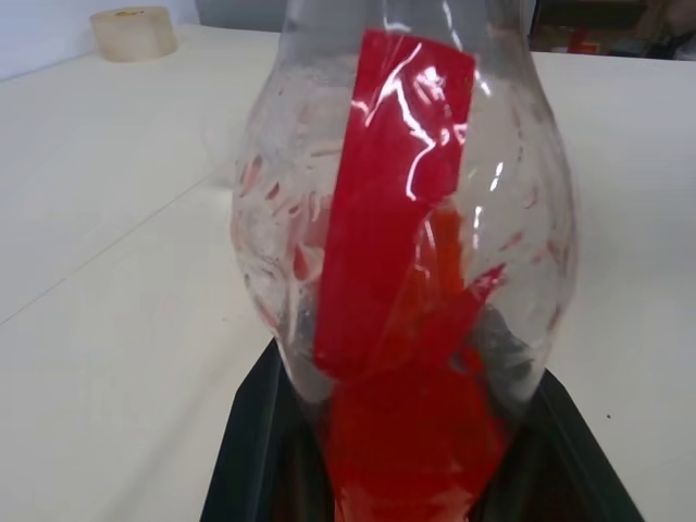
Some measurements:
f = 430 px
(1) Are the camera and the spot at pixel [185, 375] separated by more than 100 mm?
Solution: Yes.
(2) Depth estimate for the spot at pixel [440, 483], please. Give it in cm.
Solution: 6.5 cm.
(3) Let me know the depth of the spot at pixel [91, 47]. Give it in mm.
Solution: 625 mm.
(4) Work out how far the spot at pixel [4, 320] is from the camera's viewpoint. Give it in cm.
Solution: 21.7 cm.
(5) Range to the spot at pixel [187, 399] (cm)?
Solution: 17.9 cm.
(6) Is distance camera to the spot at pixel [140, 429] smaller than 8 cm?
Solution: No.
